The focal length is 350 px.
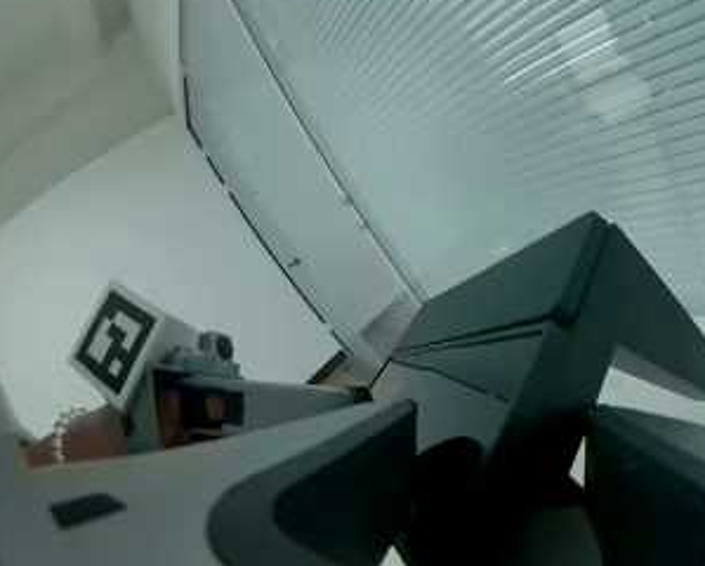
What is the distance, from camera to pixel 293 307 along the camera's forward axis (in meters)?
3.23

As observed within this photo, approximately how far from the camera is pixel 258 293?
314.5 centimetres

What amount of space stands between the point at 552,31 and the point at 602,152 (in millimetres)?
195

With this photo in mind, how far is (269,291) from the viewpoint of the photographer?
3.17 m

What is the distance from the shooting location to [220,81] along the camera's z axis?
1.54 metres

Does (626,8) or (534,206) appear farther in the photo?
(534,206)

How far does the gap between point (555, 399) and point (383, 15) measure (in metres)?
0.74

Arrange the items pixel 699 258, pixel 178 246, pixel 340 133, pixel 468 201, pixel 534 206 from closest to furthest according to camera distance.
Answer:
pixel 699 258, pixel 534 206, pixel 468 201, pixel 340 133, pixel 178 246

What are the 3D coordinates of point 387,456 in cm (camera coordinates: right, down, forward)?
(0.7, 4.3, 8.8)

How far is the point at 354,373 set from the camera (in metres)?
3.10

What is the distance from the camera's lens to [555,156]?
0.49m

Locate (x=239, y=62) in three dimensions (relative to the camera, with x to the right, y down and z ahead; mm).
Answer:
(-469, -774, 1246)

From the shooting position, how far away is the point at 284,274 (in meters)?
3.21

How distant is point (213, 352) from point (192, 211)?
303.1 centimetres

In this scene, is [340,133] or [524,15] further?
[340,133]

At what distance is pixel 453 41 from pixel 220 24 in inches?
43.93

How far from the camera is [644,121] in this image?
32.7 centimetres

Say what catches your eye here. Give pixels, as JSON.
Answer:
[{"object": "phone", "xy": [541, 340]}]
